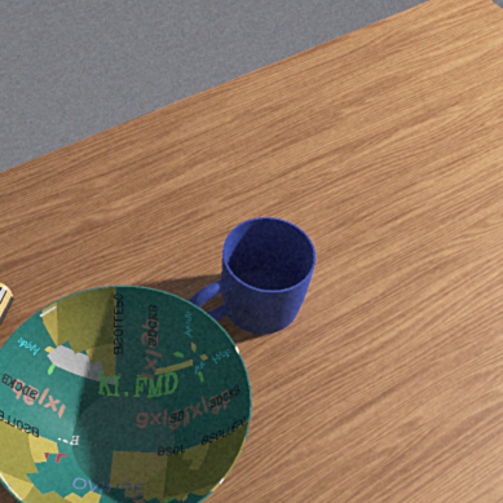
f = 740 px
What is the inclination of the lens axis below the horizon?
Around 53°
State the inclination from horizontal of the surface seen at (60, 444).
Around 46°
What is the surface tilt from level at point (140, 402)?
Around 0°
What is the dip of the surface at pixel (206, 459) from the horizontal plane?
Around 52°
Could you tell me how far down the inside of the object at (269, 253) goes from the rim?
Around 6.5 centimeters
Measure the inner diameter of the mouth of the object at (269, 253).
Around 6.9 centimeters
